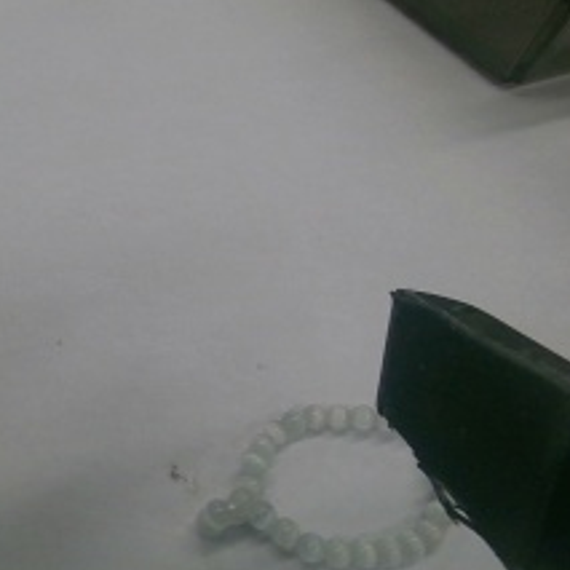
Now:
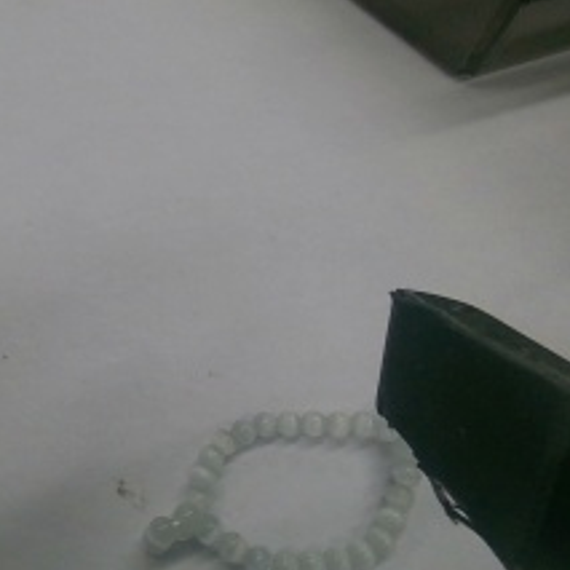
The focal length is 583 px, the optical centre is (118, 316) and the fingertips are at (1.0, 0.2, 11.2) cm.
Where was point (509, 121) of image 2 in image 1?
[553, 131]
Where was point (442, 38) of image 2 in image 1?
[488, 47]
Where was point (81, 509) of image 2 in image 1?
[129, 492]
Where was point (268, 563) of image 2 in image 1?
[320, 550]
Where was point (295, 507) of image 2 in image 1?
[346, 497]
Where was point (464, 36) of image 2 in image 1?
[511, 44]
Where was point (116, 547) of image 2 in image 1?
[170, 528]
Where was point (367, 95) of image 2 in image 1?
[411, 100]
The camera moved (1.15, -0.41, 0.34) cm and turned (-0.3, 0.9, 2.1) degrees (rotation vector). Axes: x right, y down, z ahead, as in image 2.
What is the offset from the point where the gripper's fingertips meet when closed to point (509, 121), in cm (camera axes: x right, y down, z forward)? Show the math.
Same point in image 1: (553, 131)
Lens distortion: small
With the camera's turn undone = (553, 131) rotated by (0.3, -0.9, -2.1) degrees = (533, 114)
Shift in x = 533 - 509 = 24 px
Pixels from centre = 533 - 118 = 415 px
Depth = (focal length × move right - pixels from centre × move ahead) / shift = (583 × 1.15 - 415 × 0.34) / 24 = (670.45 - 141.1) / 24 = 529.35 / 24 = 22.1 cm
Right of the camera ≈ 15.1 cm
Down from the camera ≈ -7.4 cm
From the fingertips = (right, down, depth) - fingertips = (15.1, -7.4, 22.1) - (1.0, 0.2, 11.2) = (14.1, -7.6, 10.9) cm
Between the fingers? no
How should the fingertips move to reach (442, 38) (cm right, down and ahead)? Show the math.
Same point in image 1: (488, 47)
Lens distortion: small
With the camera's turn undone = (488, 47) rotated by (0.3, -0.9, -2.1) degrees = (466, 33)
Shift in x = 466 - 442 = 24 px
Pixels from centre = 466 - 118 = 348 px
Depth = (focal length × move right - pixels from centre × move ahead) / shift = (583 × 1.15 - 348 × 0.34) / 24 = (670.45 - 118.32) / 24 = 552.13 / 24 = 23.0 cm
Right of the camera ≈ 13.0 cm
Down from the camera ≈ -11.1 cm
From the fingertips = (right, down, depth) - fingertips = (13.0, -11.1, 23.0) - (1.0, 0.2, 11.2) = (12.0, -11.3, 11.8) cm
Between the fingers? no
